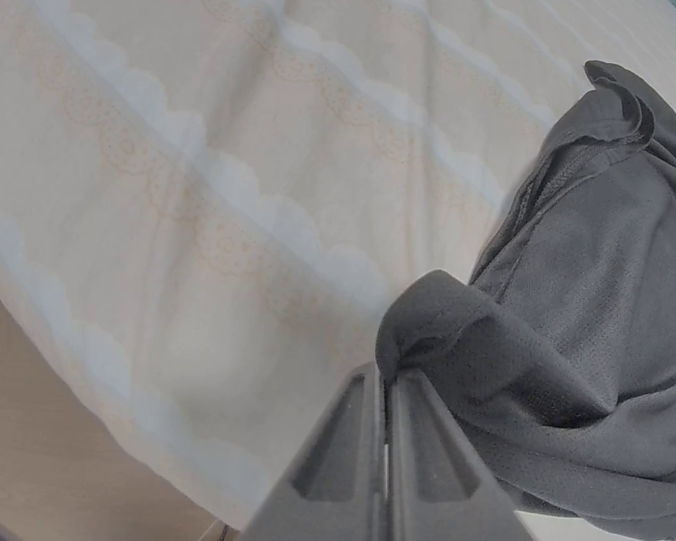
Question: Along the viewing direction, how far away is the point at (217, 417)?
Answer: Looks like 10.3 cm.

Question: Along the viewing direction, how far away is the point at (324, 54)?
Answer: Looks like 13.2 cm.

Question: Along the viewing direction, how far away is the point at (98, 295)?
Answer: Looks like 10.0 cm.

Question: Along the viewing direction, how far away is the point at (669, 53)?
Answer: Looks like 28.8 cm.

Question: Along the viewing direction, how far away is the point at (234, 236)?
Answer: Looks like 11.2 cm.

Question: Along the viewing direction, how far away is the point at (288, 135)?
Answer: Looks like 12.2 cm.

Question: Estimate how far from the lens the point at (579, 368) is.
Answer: It's 11.7 cm away.

